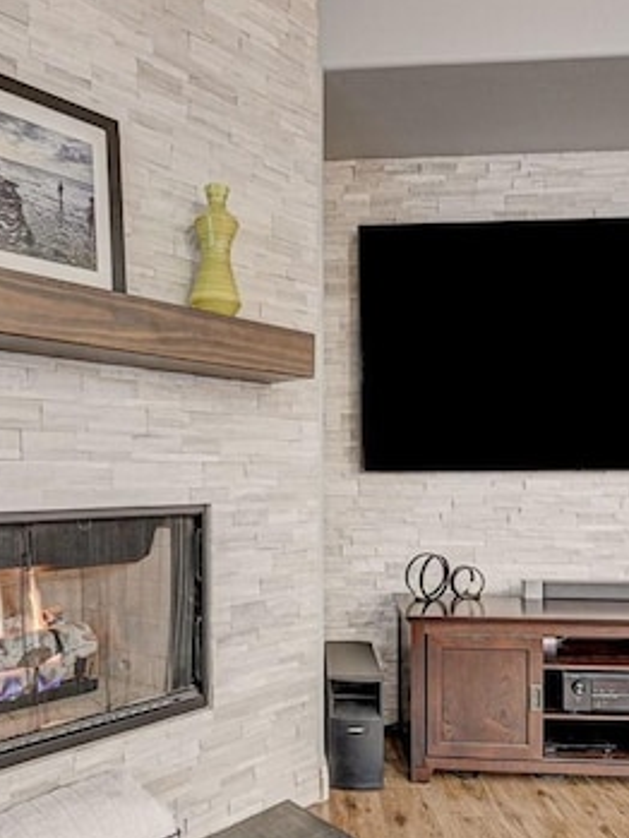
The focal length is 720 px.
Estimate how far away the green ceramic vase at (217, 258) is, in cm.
193.8
